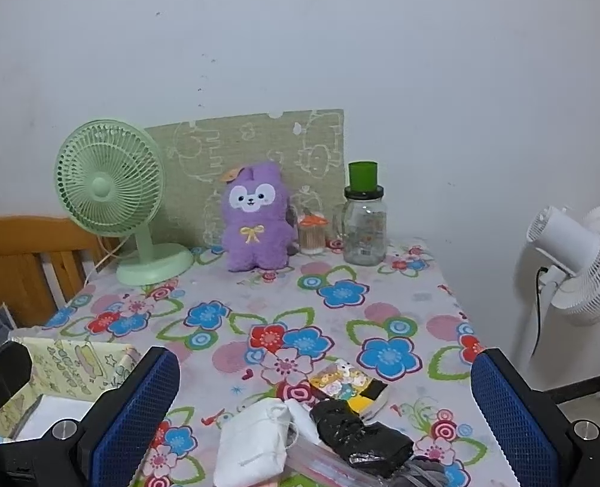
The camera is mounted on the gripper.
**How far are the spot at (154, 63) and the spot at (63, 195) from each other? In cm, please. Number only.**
34.7

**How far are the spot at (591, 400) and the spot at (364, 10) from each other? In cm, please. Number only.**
153.9

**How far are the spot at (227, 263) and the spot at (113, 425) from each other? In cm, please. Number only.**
65.1

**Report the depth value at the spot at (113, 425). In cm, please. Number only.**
7.1

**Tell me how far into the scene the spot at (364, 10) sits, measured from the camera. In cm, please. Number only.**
64.1

